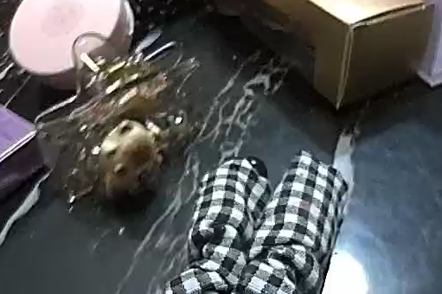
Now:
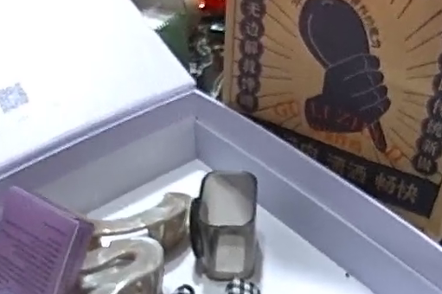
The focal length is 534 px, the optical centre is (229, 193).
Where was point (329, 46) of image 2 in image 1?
out of view
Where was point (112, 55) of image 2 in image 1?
out of view
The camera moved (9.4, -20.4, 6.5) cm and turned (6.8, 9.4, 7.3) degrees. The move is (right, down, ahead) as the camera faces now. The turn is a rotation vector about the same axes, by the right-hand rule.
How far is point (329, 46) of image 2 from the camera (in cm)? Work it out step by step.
Same point in image 1: out of view, so can't triangulate
Depth ~ 27.3 cm
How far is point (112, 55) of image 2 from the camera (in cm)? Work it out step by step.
Same point in image 1: out of view, so can't triangulate
Depth ~ 33.5 cm
